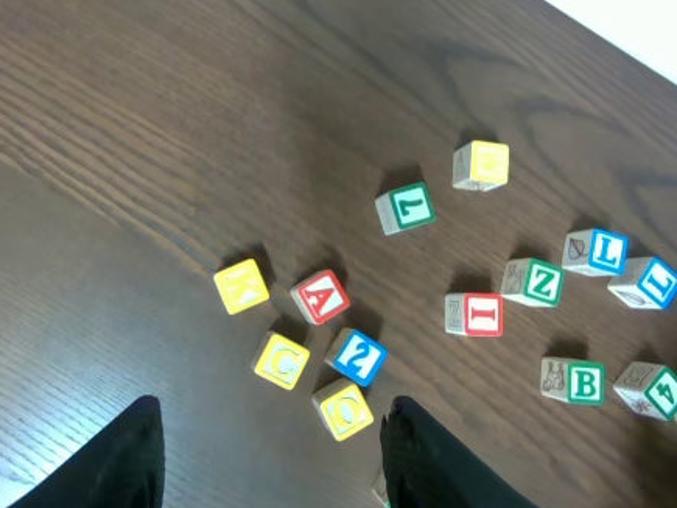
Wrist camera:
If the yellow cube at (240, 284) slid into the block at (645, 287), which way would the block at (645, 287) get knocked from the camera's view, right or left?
Right
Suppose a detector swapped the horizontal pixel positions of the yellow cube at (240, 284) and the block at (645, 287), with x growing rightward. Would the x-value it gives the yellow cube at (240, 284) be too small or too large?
Too large
